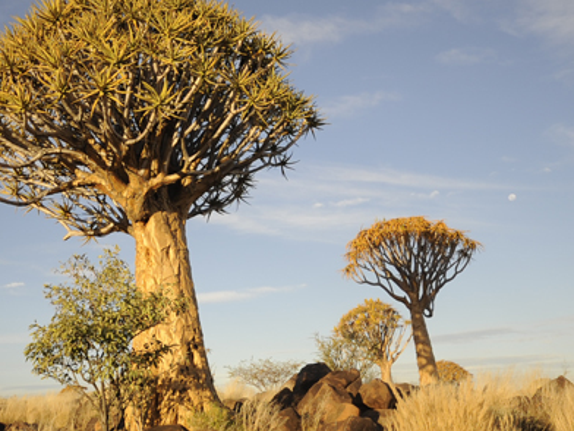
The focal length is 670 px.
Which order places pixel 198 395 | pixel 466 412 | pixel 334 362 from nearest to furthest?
pixel 466 412 < pixel 198 395 < pixel 334 362

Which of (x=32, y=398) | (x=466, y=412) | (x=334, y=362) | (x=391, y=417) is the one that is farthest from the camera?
(x=334, y=362)

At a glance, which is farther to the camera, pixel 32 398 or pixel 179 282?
pixel 32 398

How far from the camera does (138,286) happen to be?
1164cm

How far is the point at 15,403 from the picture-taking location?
16307 mm

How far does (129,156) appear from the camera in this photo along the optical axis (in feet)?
38.2

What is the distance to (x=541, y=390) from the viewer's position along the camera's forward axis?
519 inches

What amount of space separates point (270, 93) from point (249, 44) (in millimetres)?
1814

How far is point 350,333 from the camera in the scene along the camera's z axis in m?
22.8

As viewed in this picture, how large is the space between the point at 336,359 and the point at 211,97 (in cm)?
1312

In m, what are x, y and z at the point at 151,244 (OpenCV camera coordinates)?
(-2.42, 0.50, 11.69)

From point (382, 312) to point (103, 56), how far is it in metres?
14.6

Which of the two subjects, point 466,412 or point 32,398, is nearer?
point 466,412

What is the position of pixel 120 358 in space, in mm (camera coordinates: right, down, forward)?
(-2465, 2087, 9819)

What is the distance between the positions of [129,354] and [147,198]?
297 cm

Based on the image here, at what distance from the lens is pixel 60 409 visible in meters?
14.7

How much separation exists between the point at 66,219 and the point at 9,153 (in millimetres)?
1645

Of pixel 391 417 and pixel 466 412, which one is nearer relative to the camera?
pixel 466 412

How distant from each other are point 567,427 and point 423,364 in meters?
12.5

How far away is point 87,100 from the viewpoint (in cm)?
1092

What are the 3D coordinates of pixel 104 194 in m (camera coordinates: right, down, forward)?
(-3.47, -0.40, 12.36)

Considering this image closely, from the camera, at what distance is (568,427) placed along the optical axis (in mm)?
9016

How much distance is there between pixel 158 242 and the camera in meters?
11.7
